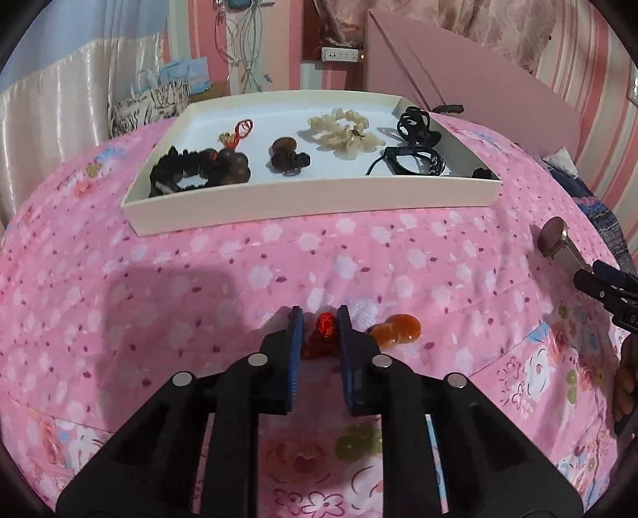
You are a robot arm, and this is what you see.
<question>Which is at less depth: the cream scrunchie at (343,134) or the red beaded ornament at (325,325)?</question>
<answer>the red beaded ornament</answer>
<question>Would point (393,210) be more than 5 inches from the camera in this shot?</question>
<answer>yep</answer>
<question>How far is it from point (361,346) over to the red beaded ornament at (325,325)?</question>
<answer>2.9 centimetres</answer>
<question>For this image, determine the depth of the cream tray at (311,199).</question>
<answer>16.6 centimetres</answer>
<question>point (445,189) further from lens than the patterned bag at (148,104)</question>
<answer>nope</answer>
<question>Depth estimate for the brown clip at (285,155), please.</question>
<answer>20.5 centimetres</answer>
